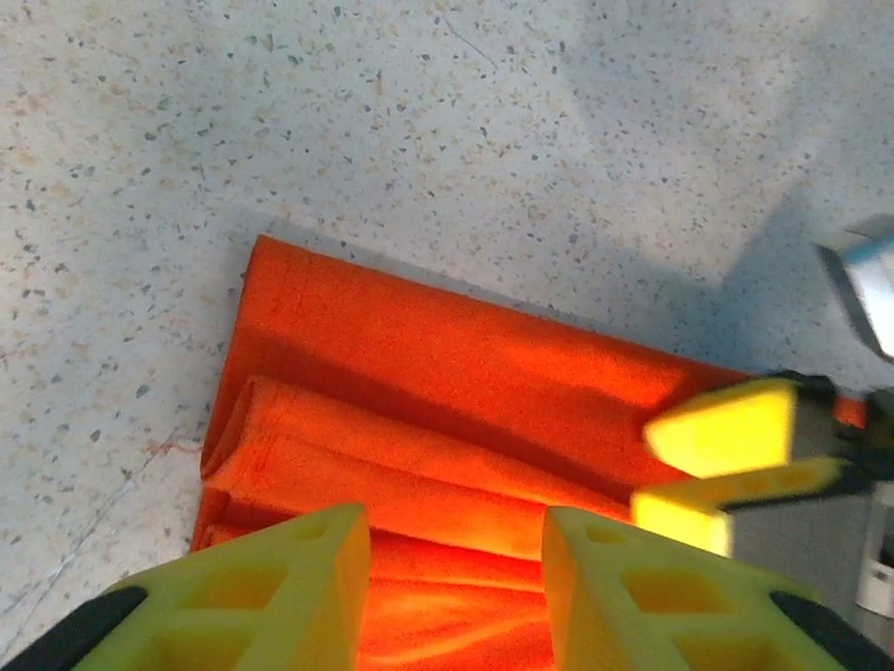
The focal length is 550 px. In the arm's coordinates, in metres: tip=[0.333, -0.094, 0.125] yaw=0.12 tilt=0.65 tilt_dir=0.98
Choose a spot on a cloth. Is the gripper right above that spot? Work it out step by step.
Cloth: at (419, 364)
Where the gripper would land: (333, 443)
Error right in the image ≈ 0.036 m
Error up in the image ≈ 0.024 m
Image right, in the arm's axes = (cos(yaw), sin(yaw)) = (cos(0.12), sin(0.12)) = (0.993, 0.120)
Image up, in the arm's axes = (-sin(yaw), cos(yaw)) = (-0.120, 0.993)
Move = error right × image right + error up × image up = 0.036 × (0.993, 0.120) + 0.024 × (-0.120, 0.993) = (0.033, 0.028) m
New position = tip + move = (0.333, -0.094) + (0.033, 0.028) = (0.366, -0.066) m
Length of the move = √(0.033² + 0.028²) = 0.043 m
Lined up (within 0.02 m)? 0.043 ≥ 0.02, so no
